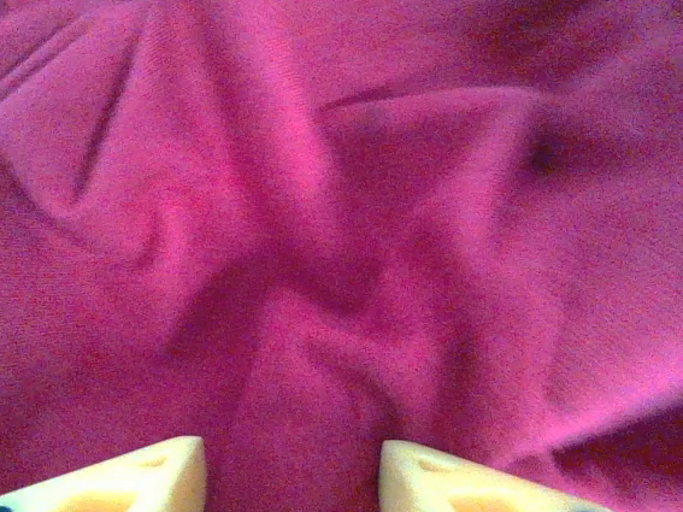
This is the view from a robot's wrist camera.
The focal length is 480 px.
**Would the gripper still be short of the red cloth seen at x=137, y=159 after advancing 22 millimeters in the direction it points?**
yes

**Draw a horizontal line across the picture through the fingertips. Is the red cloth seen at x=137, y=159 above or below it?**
The red cloth seen at x=137, y=159 appears above the fingertips in the picture.

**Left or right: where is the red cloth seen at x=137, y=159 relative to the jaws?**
Left, that's it.

